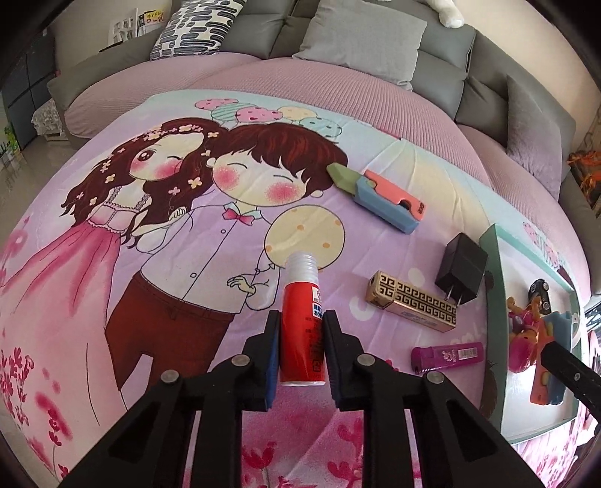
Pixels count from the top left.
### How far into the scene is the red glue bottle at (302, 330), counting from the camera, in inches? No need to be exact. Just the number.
4

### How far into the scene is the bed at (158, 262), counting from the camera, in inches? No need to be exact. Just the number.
6

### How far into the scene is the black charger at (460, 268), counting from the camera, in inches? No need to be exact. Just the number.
6

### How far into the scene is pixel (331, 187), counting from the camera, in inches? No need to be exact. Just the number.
8

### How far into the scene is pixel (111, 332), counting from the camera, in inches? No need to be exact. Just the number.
4

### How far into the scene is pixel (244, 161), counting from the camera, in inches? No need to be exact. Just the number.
8

